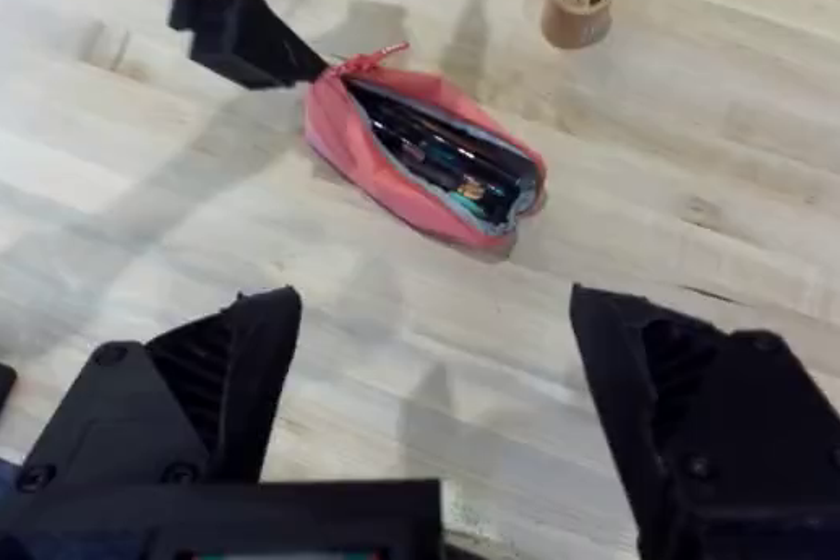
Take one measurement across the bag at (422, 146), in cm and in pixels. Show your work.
Physical size ≈ 11.7 cm
Opposite edges: (377, 201), (466, 95)
Apparent size = √((466 − 377)² + (201 − 95)²) = 138 px
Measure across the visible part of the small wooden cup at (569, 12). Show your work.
Physical size ≈ 5.8 cm
Opposite edges: (544, 12), (608, 12)
Apparent size = 608 − 544 = 64 px
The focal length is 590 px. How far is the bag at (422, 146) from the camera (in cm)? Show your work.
Distance = focal length × physical size ÷ apparent size = 590 × 11.7 ÷ 138 = 50.0 cm
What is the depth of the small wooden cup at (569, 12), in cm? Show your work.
Distance = focal length × physical size ÷ apparent size = 590 × 5.8 ÷ 64 = 53.5 cm
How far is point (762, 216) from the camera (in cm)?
54.2
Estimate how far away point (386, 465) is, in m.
0.504
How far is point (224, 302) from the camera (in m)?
0.535
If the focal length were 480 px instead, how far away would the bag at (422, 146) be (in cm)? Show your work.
Distance = focal length × physical size ÷ apparent size = 480 × 11.7 ÷ 138 = 40.7 cm
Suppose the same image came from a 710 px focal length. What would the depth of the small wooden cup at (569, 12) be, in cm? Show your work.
Distance = focal length × physical size ÷ apparent size = 710 × 5.8 ÷ 64 = 64.3 cm
